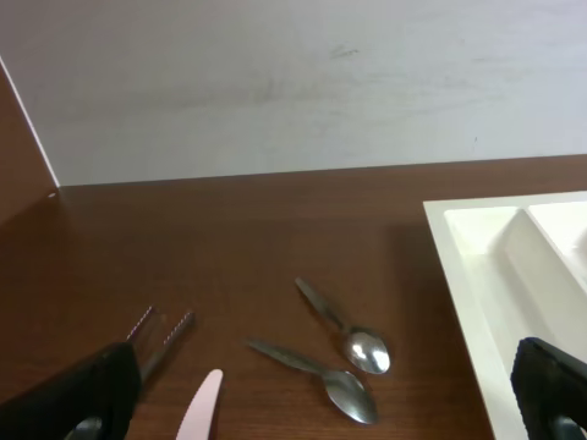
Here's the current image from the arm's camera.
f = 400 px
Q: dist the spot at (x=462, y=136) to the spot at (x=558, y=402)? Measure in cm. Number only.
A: 54.9
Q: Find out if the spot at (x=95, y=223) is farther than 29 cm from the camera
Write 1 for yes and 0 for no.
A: 1
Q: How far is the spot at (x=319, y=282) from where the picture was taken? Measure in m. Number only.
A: 0.385
